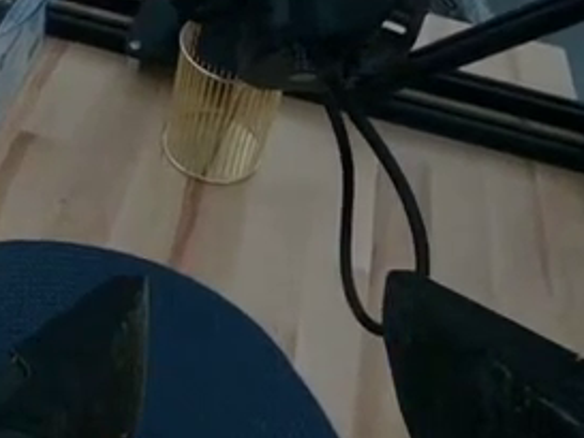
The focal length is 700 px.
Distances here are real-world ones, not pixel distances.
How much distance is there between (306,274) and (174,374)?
125 mm

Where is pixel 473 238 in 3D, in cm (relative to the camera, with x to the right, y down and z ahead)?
(14.0, 1.4, 55.9)

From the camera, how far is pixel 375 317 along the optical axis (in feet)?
1.602

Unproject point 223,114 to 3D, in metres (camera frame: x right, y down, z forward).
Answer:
(-0.049, -0.074, 0.483)

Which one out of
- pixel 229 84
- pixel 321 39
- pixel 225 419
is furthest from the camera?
pixel 229 84

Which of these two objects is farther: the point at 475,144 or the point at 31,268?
the point at 475,144

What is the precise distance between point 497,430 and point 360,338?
40.2cm

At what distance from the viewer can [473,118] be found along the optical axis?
62.7 cm

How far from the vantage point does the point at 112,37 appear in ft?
1.922

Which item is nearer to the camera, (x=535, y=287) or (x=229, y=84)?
(x=229, y=84)

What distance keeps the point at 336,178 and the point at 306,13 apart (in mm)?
297

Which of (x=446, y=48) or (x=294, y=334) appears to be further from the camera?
(x=446, y=48)

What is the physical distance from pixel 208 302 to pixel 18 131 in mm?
204

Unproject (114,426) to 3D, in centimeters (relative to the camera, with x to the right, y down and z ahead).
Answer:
(-2.1, 2.4, 8.1)

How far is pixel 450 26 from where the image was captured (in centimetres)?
72.7

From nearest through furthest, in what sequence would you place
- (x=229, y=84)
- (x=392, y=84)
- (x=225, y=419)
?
(x=225, y=419), (x=229, y=84), (x=392, y=84)

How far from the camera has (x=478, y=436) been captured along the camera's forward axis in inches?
3.23

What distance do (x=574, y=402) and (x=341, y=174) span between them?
0.488 m

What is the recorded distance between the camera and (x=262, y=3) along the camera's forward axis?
0.930 feet

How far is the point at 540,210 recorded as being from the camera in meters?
0.597

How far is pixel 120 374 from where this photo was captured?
0.271 ft

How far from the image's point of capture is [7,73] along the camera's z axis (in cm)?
47.7

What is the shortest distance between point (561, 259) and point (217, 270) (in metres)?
0.276
